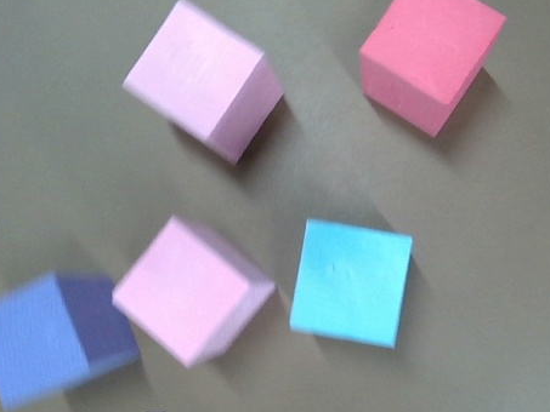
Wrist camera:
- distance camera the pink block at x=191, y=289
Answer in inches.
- roughly 10.6 inches
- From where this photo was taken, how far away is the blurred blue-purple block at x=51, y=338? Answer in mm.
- roughly 276 millimeters
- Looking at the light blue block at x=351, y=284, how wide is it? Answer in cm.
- roughly 6.0 centimeters
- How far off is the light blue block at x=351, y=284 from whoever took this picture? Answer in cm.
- roughly 26.1 centimeters
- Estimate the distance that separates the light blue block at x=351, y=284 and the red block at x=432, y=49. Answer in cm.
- roughly 13.8 centimeters
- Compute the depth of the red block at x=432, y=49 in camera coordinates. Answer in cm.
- roughly 26.0 centimeters
